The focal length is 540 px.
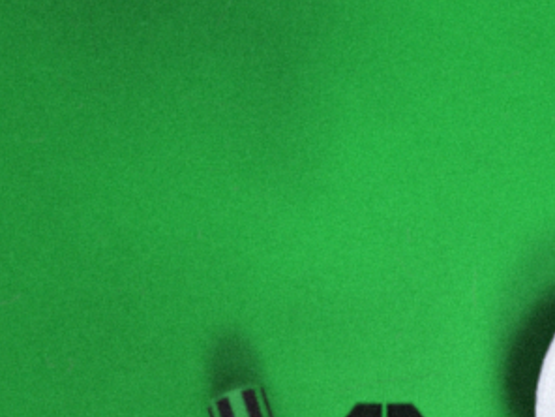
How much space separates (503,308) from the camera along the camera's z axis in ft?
0.861

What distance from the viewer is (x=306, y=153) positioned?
0.311m

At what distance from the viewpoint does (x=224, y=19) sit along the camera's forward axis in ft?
1.160

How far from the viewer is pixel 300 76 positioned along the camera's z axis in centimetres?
33.2

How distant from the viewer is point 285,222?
0.295 metres

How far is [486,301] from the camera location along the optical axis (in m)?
0.265

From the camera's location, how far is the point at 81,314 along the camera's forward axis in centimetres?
28.5

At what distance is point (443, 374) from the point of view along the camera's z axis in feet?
0.827

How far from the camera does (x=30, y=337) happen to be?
0.283m
